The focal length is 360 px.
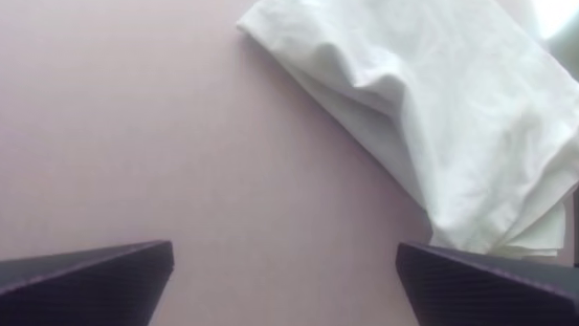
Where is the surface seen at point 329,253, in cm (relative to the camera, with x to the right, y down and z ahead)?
(2.9, 6.7, 26.0)

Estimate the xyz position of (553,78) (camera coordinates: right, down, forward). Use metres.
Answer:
(0.217, -0.069, 0.231)

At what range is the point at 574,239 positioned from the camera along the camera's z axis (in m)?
0.253

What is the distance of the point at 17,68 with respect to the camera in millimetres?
305

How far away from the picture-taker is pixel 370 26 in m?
0.261

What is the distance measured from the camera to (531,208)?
209mm

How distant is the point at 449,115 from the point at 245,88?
163mm

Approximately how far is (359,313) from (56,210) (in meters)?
0.268

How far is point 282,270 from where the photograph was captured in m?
0.257

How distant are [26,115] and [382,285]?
36.5 centimetres

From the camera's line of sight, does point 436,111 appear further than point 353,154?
No

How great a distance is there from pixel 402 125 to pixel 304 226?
0.337 ft

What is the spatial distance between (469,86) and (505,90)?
0.028 meters

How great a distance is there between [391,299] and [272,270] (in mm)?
92

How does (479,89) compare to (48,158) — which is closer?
(479,89)

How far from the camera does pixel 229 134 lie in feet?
0.930

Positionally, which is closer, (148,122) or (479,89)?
(479,89)

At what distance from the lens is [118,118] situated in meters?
0.288

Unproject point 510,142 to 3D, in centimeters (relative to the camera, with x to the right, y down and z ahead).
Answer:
(15.2, -1.4, 21.3)

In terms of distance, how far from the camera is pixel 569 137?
0.199 meters

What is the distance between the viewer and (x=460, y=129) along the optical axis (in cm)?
22.9
